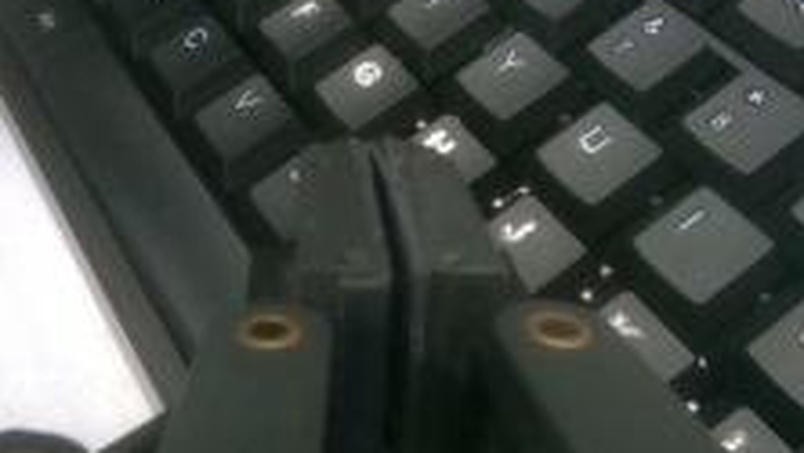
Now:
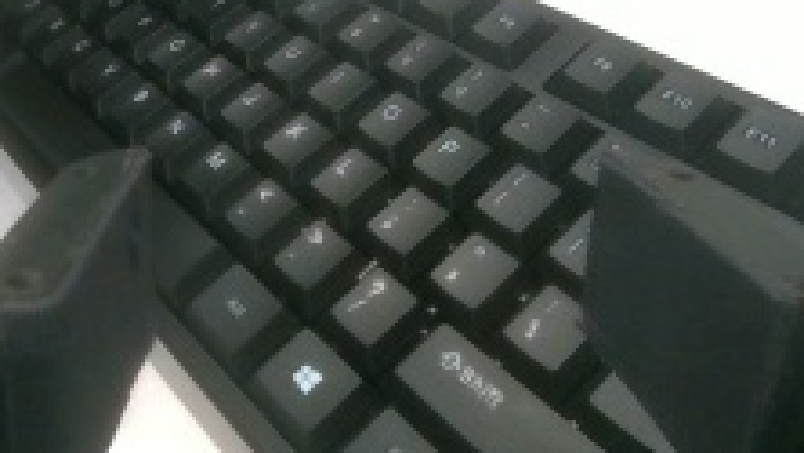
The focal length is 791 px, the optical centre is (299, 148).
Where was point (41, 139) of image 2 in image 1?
[126, 214]
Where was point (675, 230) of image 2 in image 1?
on the gripper
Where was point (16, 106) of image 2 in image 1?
[85, 135]
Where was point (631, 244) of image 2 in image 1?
on the gripper
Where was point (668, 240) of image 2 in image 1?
on the gripper
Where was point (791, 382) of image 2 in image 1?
on the gripper
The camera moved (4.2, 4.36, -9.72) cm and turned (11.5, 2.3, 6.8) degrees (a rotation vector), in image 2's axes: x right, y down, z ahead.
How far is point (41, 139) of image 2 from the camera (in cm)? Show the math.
Same point in image 1: (126, 214)
Lens distortion: small
Corrected for the turn = (126, 214) rotated by (-11.5, -2.3, -6.8) degrees = (104, 403)
Parallax in y = 403 − 139 = 264 px
Pixels from centre = 403 − 148 = 255 px
Depth = (focal length × move down − pixels from centre × move ahead) / parallax = (791 × 4.36 − 255 × (-9.72)) / 264 = (3448.76 − (-2478.6)) / 264 = 5927.36 / 264 = 22.5 cm
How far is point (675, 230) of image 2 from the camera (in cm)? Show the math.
Same point in image 1: it moves with the camera, so can't triangulate
Depth by eye ≈ 7.9 cm
